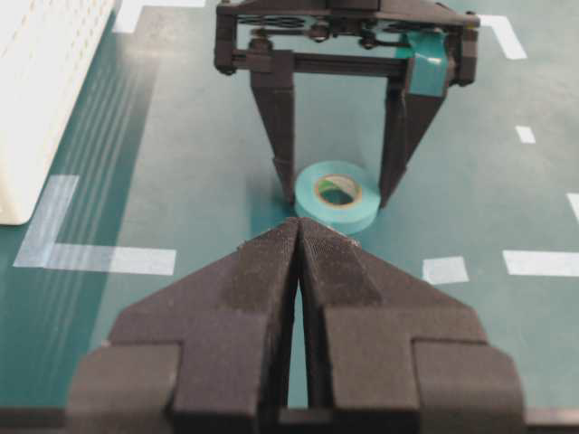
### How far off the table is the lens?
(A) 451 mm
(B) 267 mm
(B)

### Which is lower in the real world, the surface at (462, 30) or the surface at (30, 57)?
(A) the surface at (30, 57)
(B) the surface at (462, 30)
(A)

